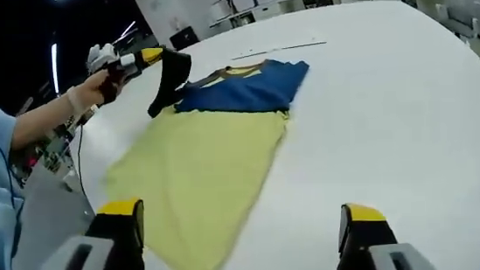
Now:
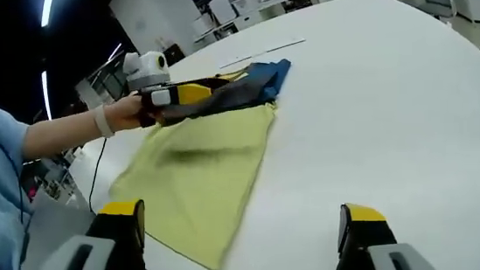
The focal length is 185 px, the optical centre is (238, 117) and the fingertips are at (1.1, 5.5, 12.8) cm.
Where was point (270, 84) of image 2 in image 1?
[284, 89]
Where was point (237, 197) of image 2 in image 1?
[238, 208]
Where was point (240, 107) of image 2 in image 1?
[250, 110]
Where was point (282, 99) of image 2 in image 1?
[296, 108]
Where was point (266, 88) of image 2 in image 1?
[279, 93]
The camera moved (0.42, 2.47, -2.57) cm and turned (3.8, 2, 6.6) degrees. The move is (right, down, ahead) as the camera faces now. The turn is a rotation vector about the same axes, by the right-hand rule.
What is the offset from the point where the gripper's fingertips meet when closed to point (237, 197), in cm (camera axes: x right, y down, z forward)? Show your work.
In image 1: (238, 208)
Lens distortion: too large to triangulate
Depth ≈ 18.6 cm
Right of the camera ≈ -0.1 cm
Down from the camera ≈ 8.5 cm
Offset = (right, down, depth) - fingertips = (-0.1, 8.5, 18.6) - (1.1, 5.5, 12.8) = (-1.2, 3.0, 5.8) cm
Between the fingers? no
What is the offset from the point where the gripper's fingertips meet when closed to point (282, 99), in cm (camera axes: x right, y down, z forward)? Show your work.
In image 1: (296, 108)
Lens distortion: small
With the camera's turn undone = (296, 108) rotated by (-3.8, -2, -6.6) degrees = (288, 114)
Shift in y = 114 - 99 = 15 px
Pixels from centre = 114 - 117 = -3 px
Depth = (focal length * move down - pixels from centre * move ahead) / shift = (185 * 2.47 - (-3) * (-2.57)) / 15 = (456.95 - 7.71) / 15 = 449.24 / 15 = 29.9 cm
Right of the camera ≈ 7.4 cm
Down from the camera ≈ -3.1 cm
Offset = (right, down, depth) - fingertips = (7.4, -3.1, 29.9) - (1.1, 5.5, 12.8) = (6.3, -8.6, 17.1) cm
Between the fingers? no
